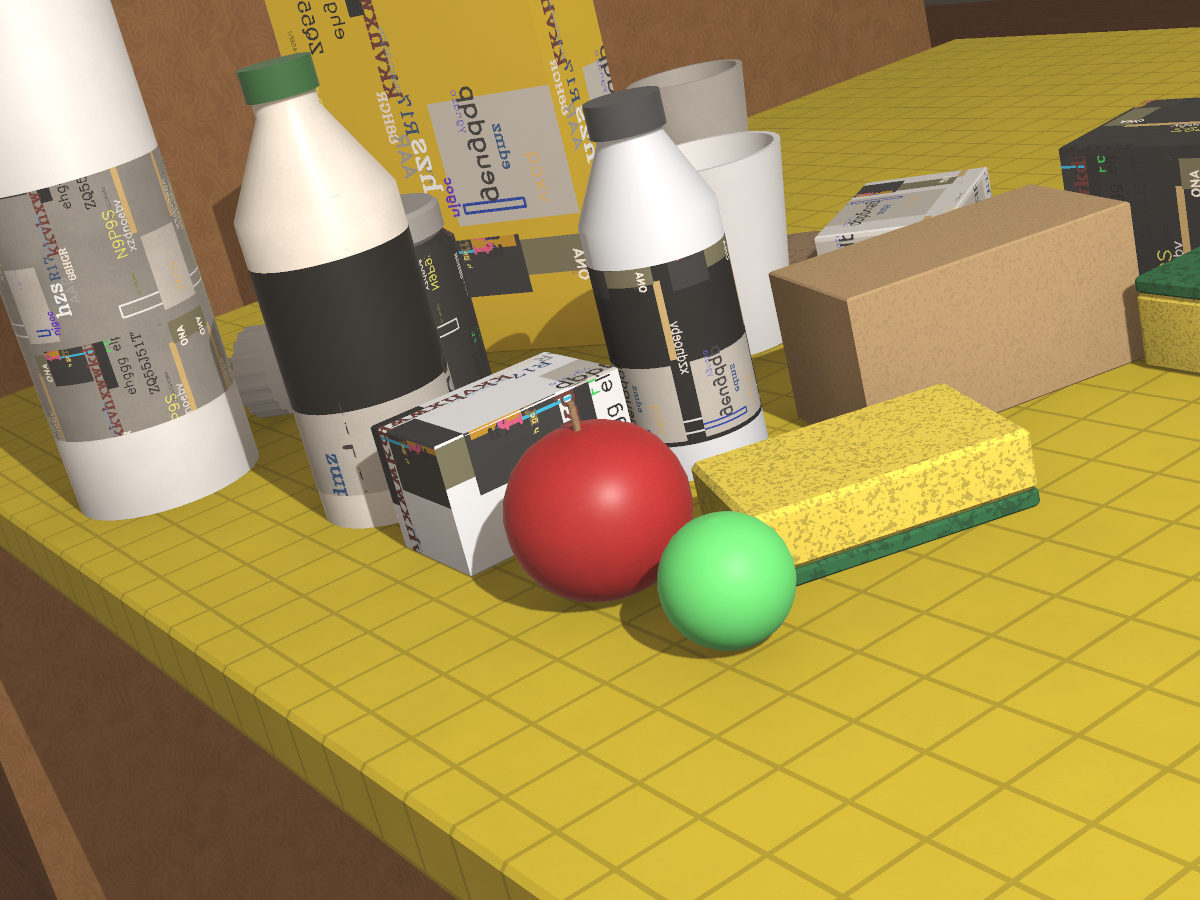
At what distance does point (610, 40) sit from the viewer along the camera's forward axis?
1325mm

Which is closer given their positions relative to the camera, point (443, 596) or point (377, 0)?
point (443, 596)

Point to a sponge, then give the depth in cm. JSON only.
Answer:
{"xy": [876, 479], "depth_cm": 55.2}

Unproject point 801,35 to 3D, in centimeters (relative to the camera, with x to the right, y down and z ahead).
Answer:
(17.0, -35.0, 143.0)

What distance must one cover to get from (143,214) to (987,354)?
1.222 feet

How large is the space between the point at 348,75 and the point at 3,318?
36.5 centimetres

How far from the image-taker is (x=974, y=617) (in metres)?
0.508

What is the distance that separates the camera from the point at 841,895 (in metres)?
0.399

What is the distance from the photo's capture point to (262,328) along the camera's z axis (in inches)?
34.18

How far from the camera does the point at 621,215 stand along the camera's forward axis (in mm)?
630

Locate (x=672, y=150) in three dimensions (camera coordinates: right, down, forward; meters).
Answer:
(0.027, -0.113, 0.637)

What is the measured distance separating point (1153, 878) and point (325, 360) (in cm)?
39.7

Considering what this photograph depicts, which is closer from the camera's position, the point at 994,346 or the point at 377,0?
the point at 994,346

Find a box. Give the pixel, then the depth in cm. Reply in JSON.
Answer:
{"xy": [965, 305], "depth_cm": 63.6}

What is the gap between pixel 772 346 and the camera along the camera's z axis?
2.606 feet

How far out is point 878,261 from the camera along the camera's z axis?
2.146ft

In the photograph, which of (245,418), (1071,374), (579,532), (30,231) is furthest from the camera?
(245,418)

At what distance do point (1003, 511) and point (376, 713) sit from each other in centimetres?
21.7

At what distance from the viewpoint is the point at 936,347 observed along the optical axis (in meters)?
0.636
